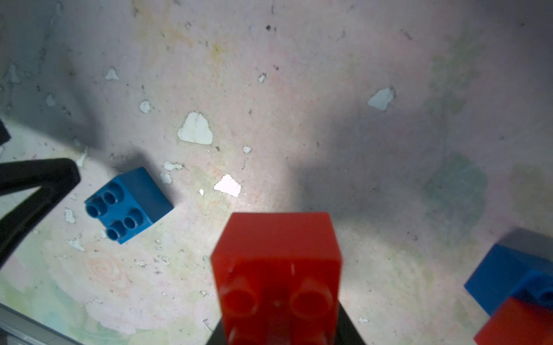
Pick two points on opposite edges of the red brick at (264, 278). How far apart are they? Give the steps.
Physical size: about 3.7 cm
Edge pixels: (214, 278), (340, 278)
Size in pixels = 340 - 214 = 126 px
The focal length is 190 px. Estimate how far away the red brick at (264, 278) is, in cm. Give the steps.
Depth = focal length * physical size / size in pixels = 190 * 3.7 / 126 = 5.6 cm
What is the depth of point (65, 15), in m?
0.105
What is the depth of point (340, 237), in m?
0.120
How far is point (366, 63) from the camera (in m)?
0.092
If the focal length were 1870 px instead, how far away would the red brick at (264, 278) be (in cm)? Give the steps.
Depth = focal length * physical size / size in pixels = 1870 * 3.7 / 126 = 54.9 cm
